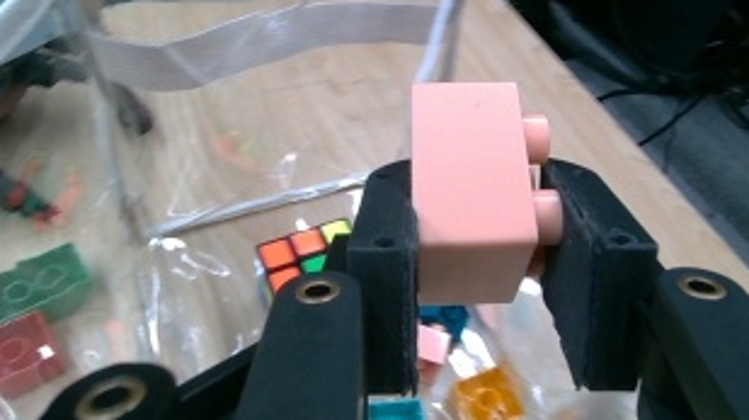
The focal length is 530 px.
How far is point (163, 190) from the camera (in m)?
0.37
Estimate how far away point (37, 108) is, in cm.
39.8
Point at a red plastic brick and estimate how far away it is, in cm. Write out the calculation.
Pixel: (18, 358)
Opposite edges: (1, 327), (33, 387)
Span in the image = sqrt((33 - 1)^2 + (387 - 327)^2) = 68 px
True span: about 3.6 cm
Depth = focal length * true span / span in the image = 530 * 3.6 / 68 = 28.1 cm
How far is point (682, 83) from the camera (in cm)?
168.1
